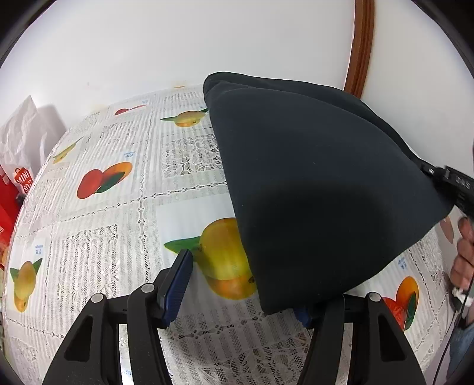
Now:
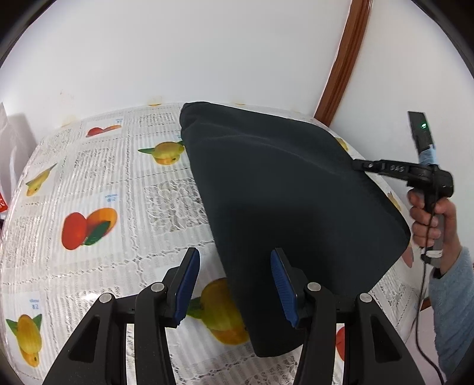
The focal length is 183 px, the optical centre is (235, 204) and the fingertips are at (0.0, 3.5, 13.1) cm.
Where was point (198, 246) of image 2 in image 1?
[207, 187]
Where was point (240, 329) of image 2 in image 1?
[245, 280]
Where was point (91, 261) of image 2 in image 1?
[98, 204]
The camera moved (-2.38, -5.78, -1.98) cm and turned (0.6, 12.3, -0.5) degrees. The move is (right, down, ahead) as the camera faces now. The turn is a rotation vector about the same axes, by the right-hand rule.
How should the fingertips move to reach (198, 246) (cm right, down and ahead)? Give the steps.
In image 1: (207, 187)
Lens distortion: small
Without the rotation = (207, 187) rotated by (-0.6, -12.3, 0.5) degrees = (165, 188)
Disparity in y = 188 - 246 = -58 px
Pixels from centre = 188 - 204 = -16 px
Depth = (focal length · move down - pixels from centre · move ahead) / disparity = (183 · (-5.78) - (-16) · (-1.98)) / (-58) = (-1057.74 - 31.68) / (-58) = -1089.42 / (-58) = 18.8 cm
Right of the camera = (x - centre x) · depth / focal length = (198 - 235) · 18.8 / 183 = -3.8 cm
Down from the camera = (y - centre y) · depth / focal length = (246 - 204) · 18.8 / 183 = 4.3 cm
Offset = (right, down, depth) - fingertips = (-3.8, 4.3, 18.8) - (0.0, 3.5, 13.1) = (-3.8, 0.8, 5.7) cm
Between the fingers? no
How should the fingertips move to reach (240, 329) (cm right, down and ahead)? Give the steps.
In image 1: (245, 280)
Lens distortion: too large to triangulate
Estimated depth ≈ 13.3 cm
Right of the camera ≈ 0.5 cm
Down from the camera ≈ 10.9 cm
Offset = (right, down, depth) - fingertips = (0.5, 10.9, 13.3) - (0.0, 3.5, 13.1) = (0.5, 7.4, 0.2) cm
Between the fingers? no
